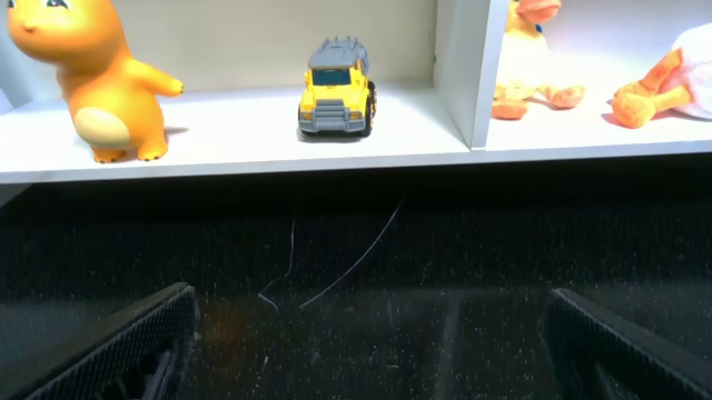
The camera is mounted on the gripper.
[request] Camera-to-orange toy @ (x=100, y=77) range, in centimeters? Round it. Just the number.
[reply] 27
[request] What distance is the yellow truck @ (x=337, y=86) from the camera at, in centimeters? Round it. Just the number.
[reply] 31
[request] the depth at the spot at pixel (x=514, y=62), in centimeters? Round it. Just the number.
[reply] 35
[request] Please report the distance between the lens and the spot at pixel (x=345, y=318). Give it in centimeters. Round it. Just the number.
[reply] 28
